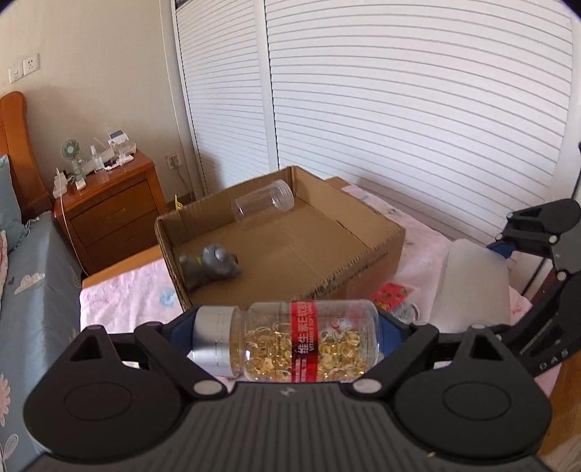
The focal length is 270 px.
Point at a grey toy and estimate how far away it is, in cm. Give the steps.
Location: (214, 264)
Edge pixels: (203, 248), (214, 280)
Span in the image = √((214 - 203)² + (280 - 248)²) = 34 px
True span ≈ 4.1 cm
Distance = focal length · true span / span in the image = 270 · 4.1 / 34 = 32.6 cm
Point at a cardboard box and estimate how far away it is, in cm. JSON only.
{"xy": [331, 246], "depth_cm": 37.4}
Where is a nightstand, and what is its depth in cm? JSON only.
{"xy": [112, 215], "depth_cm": 94.0}
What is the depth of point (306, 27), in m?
0.504
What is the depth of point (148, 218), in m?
1.077
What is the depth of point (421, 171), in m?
0.508
